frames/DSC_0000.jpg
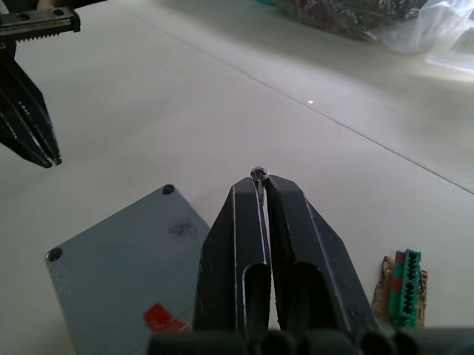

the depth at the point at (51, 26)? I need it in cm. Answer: Around 18.9 centimetres
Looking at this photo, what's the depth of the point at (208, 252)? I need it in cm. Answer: Around 6.6 centimetres
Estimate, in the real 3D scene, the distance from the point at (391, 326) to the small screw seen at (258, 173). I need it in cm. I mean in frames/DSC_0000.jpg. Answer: Around 13.5 centimetres
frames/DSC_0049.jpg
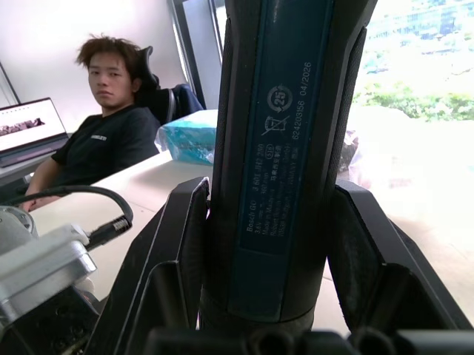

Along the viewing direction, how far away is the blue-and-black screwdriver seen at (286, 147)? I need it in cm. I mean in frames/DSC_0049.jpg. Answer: Around 6.7 centimetres
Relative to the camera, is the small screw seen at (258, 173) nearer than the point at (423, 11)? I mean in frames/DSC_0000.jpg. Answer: Yes
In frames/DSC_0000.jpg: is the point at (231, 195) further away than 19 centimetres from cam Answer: No
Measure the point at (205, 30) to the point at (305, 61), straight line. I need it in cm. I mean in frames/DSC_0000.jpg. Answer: Around 20.8 centimetres
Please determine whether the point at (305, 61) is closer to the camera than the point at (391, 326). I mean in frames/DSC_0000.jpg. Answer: No
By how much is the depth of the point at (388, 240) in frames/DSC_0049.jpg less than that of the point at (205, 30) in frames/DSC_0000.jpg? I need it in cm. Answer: 43.9 centimetres
